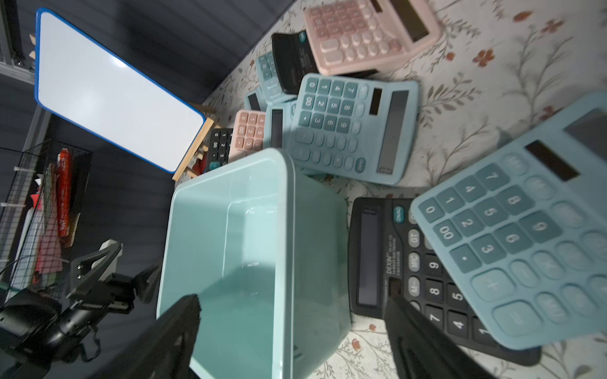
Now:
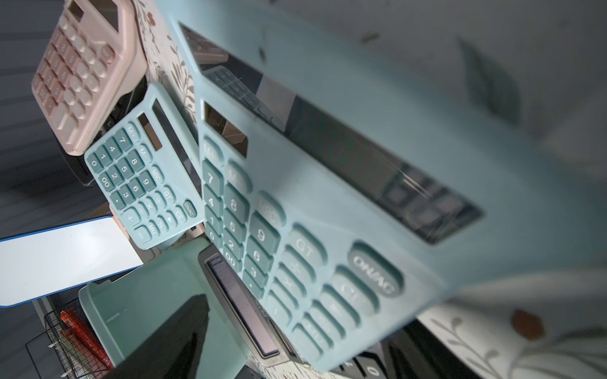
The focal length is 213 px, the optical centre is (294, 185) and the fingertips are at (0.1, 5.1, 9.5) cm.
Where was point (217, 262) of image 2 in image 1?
[369, 214]
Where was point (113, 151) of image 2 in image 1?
[335, 90]
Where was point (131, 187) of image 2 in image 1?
[326, 119]
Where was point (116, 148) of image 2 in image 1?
[340, 90]
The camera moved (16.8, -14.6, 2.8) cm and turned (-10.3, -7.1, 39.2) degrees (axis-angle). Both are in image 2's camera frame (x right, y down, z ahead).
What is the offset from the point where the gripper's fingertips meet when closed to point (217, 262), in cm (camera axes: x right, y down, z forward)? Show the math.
In image 1: (369, 214)
Lens distortion: small
Without the rotation = (369, 214) rotated by (10.3, 7.1, -39.2) degrees = (388, 112)
Shift in x = 388 - 217 = 171 px
Pixels from centre = 388 - 294 = 94 px
Depth = (focal length * move right - pixels from centre * move ahead) / shift = (213 * 16.8 - 94 * 2.8) / 171 = (3578.4 - 263.2) / 171 = 3315.2 / 171 = 19.4 cm
Right of the camera ≈ -7.0 cm
Down from the camera ≈ 6.6 cm
From the fingertips = (right, down, depth) - fingertips = (-7.0, 6.6, 19.4) - (0.1, 5.1, 9.5) = (-7.1, 1.5, 9.9) cm
Between the fingers? no
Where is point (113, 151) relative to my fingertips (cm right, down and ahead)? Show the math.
In image 1: (335, 90)
Lens distortion: small
Without the rotation = (335, 90) rotated by (10.3, 7.1, -39.2) degrees = (274, 26)
Shift in x = 274 - 113 = 161 px
Pixels from centre = 274 - 294 = -20 px
Depth = (focal length * move right - pixels from centre * move ahead) / shift = (213 * 16.8 - (-20) * 2.8) / 161 = (3578.4 - (-56)) / 161 = 3634.4 / 161 = 22.6 cm
Right of the camera ≈ -19.2 cm
Down from the camera ≈ -3.3 cm
From the fingertips = (right, down, depth) - fingertips = (-19.2, -3.3, 22.6) - (0.1, 5.1, 9.5) = (-19.3, -8.4, 13.1) cm
Between the fingers? no
